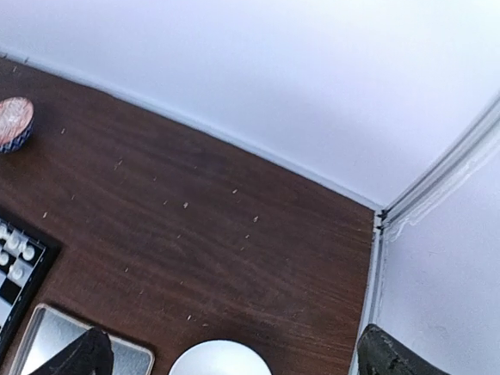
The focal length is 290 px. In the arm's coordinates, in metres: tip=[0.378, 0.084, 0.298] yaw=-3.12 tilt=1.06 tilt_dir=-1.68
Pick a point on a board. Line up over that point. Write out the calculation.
Board: at (2, 257)
Spot straight below the gripper: (187, 366)
Error right in the picture ~ -0.272 m
Error up in the picture ~ 0.105 m
Picture right, in the arm's axes = (cos(yaw), sin(yaw)) = (cos(-3.12), sin(-3.12)) = (-1.000, -0.022)
Picture up, in the arm's axes = (-sin(yaw), cos(yaw)) = (0.022, -1.000)
Move = error right * picture right + error up * picture up = -0.272 * (-1.000, -0.022) + 0.105 * (0.022, -1.000) = (0.274, -0.099) m
Target = tip + move = (0.378, 0.084) + (0.274, -0.099) = (0.652, -0.015) m
Distance to move = sqrt(0.274**2 + (-0.099)**2) = 0.291 m
Lined up to begin with (within 0.02 m)? 0.291 >= 0.02, so no
